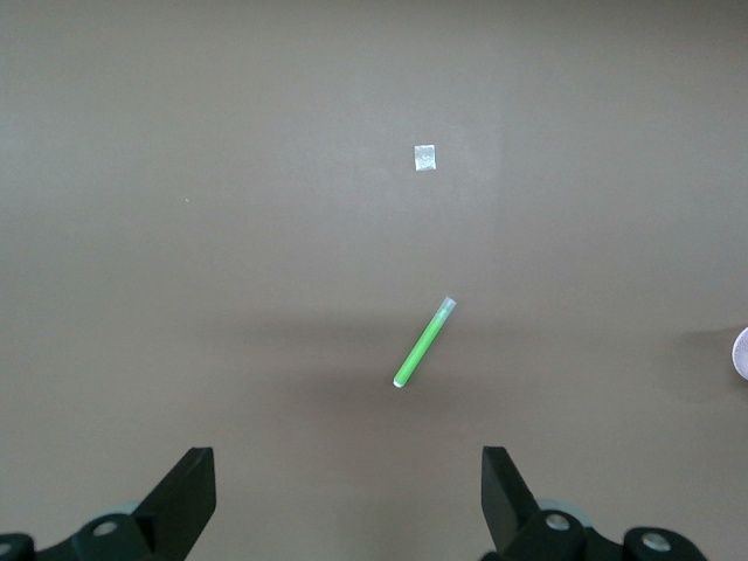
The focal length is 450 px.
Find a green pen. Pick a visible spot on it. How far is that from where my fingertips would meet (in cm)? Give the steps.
Where the fingertips would meet: pixel (349, 456), depth ≈ 16.4 cm
Green pen: pixel (433, 330), depth ≈ 56.7 cm
Forward = object depth − fingertip depth = 56.7 − 16.4 = 40.3 cm
Right of the fingertips ≈ 7.9 cm
Down from the fingertips ≈ -0.7 cm
Distance = √(forward² + right² + down²) = √(40.3² + 7.9² + (-0.7)²) = 41.1 cm
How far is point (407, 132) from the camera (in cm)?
54.4
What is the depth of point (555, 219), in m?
0.55
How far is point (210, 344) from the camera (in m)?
0.59
